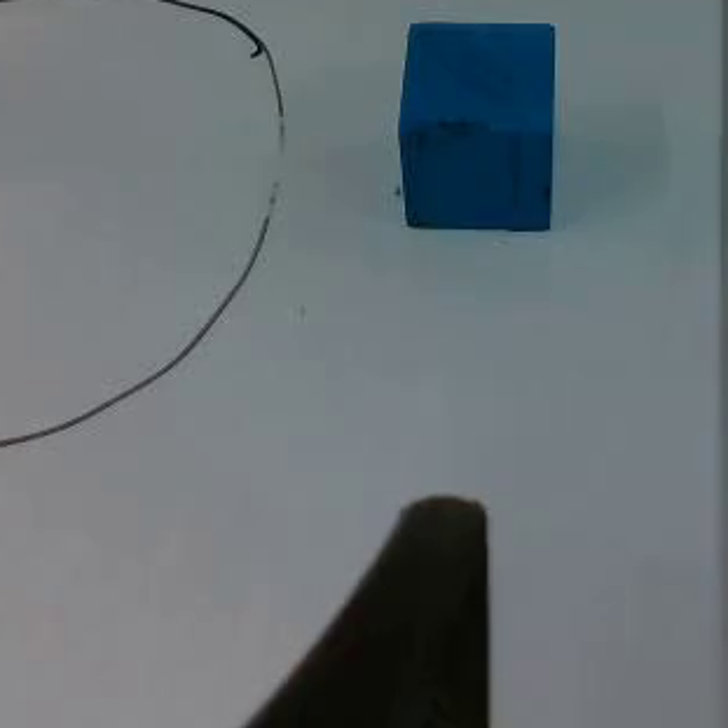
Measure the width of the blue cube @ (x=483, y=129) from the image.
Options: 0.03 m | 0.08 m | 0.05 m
0.05 m

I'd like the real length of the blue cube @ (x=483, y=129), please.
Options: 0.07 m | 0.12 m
0.07 m

